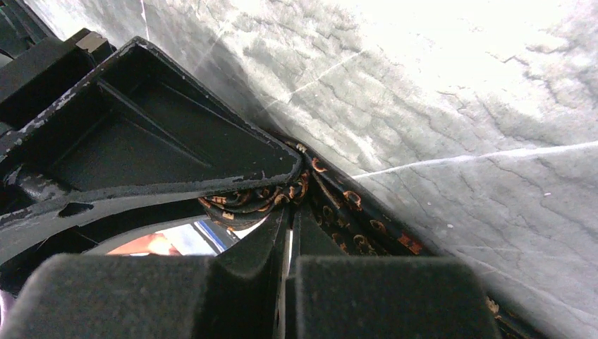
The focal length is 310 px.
i need the depth for the point at (x=228, y=142)
Answer in cm. Return JSON. -> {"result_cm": 12.5}
distance from camera to the point at (x=295, y=64) in cm? Return JSON. -> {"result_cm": 10.8}
In three-dimensional space, how far apart are the point at (x=87, y=66) and the point at (x=335, y=73) in cm? Return JSON. -> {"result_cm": 10.0}
Nearer to camera: the point at (x=87, y=66), or the point at (x=335, y=73)? Return JSON. -> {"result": "point at (x=335, y=73)"}
the point at (x=327, y=52) further from lens than the point at (x=467, y=53)
Return JSON. -> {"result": true}
